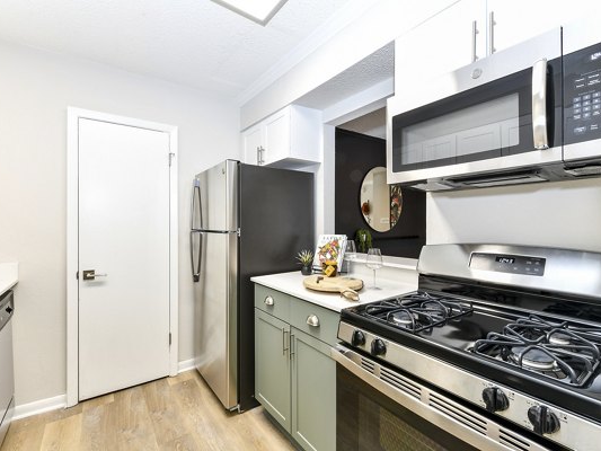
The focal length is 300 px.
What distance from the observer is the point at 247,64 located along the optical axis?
2.38m

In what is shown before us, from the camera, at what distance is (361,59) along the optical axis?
1739mm

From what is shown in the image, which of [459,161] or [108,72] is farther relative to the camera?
[108,72]

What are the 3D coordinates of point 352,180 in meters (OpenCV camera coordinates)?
(0.48, -0.41, 2.86)

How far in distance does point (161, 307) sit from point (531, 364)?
2.49 m

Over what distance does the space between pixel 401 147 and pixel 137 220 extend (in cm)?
207

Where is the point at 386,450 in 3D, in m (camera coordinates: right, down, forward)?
(0.29, 0.77, 1.05)

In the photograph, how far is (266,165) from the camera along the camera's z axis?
2.63m

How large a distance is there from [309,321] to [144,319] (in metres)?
1.63

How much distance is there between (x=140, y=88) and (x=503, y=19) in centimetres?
251

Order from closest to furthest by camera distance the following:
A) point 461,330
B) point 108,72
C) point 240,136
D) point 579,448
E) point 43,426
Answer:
point 579,448 < point 461,330 < point 43,426 < point 108,72 < point 240,136

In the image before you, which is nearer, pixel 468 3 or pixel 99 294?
pixel 468 3

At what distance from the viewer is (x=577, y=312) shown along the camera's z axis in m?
1.09

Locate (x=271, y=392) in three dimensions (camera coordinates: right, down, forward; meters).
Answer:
(-0.19, 1.04, 1.88)

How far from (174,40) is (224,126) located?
963mm

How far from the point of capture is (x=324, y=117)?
2.51m

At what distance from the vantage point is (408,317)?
1.13m

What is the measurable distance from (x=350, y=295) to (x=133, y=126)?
7.07 feet

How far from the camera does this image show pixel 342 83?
2025 millimetres

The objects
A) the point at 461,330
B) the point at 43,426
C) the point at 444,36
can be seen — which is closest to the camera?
the point at 461,330

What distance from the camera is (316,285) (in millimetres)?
1652

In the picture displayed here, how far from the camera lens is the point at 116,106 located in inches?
93.8
